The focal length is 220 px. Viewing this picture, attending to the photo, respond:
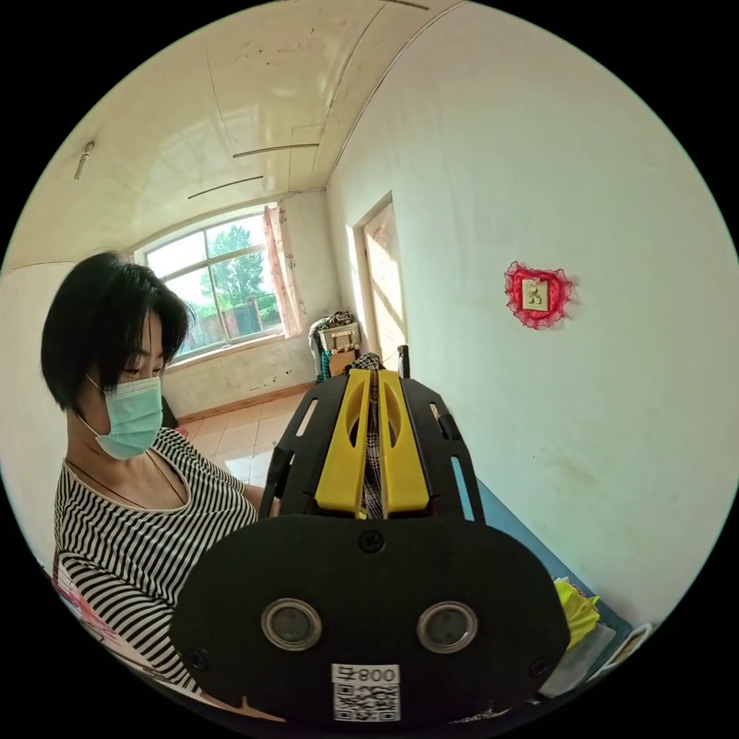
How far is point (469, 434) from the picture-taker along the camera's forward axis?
1.488m

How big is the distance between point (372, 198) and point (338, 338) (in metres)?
2.015

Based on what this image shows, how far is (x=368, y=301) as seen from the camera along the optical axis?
294.5 cm

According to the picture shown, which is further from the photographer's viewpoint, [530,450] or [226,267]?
[226,267]

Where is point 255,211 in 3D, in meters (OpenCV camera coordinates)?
(-2.162, -3.060, 2.998)

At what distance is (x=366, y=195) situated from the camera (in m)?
1.886

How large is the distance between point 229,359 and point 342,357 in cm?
236.7

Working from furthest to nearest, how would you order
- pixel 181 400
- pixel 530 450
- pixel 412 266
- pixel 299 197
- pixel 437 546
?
pixel 181 400
pixel 299 197
pixel 412 266
pixel 530 450
pixel 437 546

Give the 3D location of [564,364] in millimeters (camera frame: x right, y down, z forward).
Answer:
(813, -51, 705)

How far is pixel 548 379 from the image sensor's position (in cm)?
80.3

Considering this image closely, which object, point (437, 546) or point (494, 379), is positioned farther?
point (494, 379)

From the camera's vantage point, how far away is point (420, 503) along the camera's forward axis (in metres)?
0.060

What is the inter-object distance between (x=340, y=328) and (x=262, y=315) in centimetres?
181.0

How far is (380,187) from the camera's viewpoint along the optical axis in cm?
160.5

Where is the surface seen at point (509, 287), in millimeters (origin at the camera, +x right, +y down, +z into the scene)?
(662, -430, 880)

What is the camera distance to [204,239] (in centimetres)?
288.4

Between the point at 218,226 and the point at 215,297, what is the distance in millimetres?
1401

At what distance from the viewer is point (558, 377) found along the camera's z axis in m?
0.748

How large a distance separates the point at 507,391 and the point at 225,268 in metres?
4.686

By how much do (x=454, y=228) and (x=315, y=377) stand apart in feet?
12.568

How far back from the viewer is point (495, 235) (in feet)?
2.746

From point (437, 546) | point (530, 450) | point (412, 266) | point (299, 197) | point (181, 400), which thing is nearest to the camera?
point (437, 546)

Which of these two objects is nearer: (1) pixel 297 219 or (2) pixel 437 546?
(2) pixel 437 546
